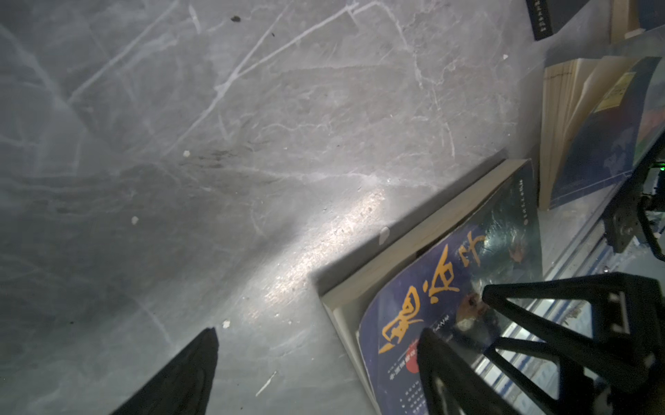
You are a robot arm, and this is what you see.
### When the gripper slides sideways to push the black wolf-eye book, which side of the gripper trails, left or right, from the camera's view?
left

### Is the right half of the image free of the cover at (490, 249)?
no

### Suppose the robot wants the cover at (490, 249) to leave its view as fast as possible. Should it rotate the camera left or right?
left

